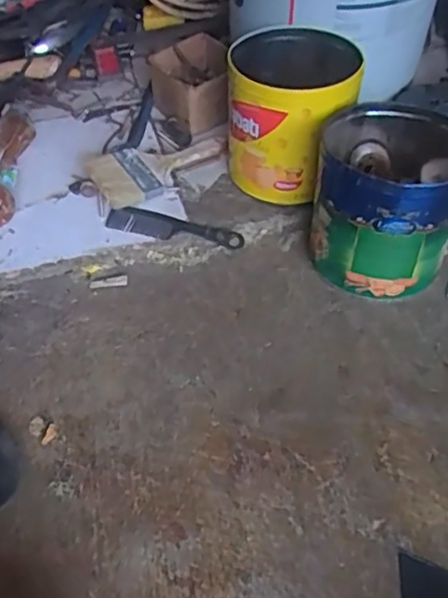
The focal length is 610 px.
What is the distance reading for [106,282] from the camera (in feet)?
2.23

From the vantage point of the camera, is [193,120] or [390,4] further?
[193,120]

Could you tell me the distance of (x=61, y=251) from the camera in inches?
27.43

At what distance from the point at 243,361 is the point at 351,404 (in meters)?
0.11

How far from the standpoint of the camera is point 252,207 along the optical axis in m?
0.73

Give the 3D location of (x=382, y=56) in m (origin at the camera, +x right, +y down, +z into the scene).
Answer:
(0.198, -0.305, 0.761)

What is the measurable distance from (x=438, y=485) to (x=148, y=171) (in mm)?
467

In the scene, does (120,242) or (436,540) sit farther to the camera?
(120,242)

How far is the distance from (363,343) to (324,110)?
248 millimetres

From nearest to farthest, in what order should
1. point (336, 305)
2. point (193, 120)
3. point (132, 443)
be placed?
1. point (132, 443)
2. point (336, 305)
3. point (193, 120)

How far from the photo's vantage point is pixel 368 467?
0.54 meters

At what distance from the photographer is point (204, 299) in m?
0.67

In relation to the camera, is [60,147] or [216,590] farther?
[60,147]

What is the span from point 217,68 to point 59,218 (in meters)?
0.31

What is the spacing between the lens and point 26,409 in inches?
22.84

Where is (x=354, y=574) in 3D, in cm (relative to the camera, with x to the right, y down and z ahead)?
(10.0, 21.1, 48.3)

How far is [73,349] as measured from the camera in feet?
2.05

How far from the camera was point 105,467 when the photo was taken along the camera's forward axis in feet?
1.77

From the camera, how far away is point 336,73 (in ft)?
2.30

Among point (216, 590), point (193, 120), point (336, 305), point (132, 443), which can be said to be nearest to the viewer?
point (216, 590)

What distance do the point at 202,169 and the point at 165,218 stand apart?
0.307 feet

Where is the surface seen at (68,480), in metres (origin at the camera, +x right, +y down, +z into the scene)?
(-0.136, 0.157, 0.532)

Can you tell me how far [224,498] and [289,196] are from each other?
14.22 inches
